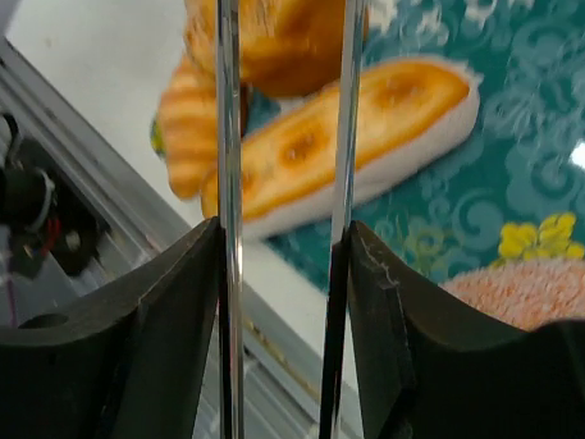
Would a gripper nudging the loaf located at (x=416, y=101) straight to the image's vertical midline push it right or left? Return JSON. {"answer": "left"}
To slide the loaf toward the centre of the photo, which side of it should I push, right or left? Return JSON. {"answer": "right"}
